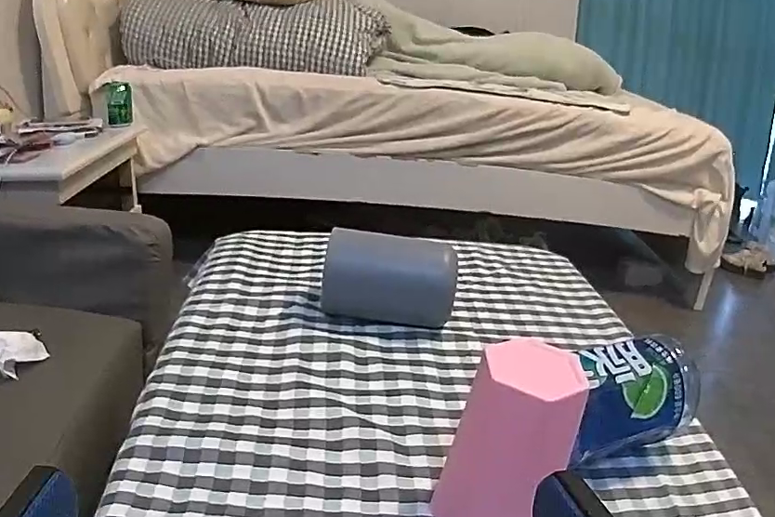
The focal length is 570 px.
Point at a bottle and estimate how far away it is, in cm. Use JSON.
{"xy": [641, 382], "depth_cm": 28.8}
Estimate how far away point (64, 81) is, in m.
1.461
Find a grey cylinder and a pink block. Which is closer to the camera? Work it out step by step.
Grey cylinder: pixel (378, 277), depth ~ 43.4 cm
Pink block: pixel (528, 399), depth ~ 22.7 cm
Comparison: 22.7 < 43.4
Answer: pink block
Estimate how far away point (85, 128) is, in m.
1.286
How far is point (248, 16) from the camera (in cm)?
160.4
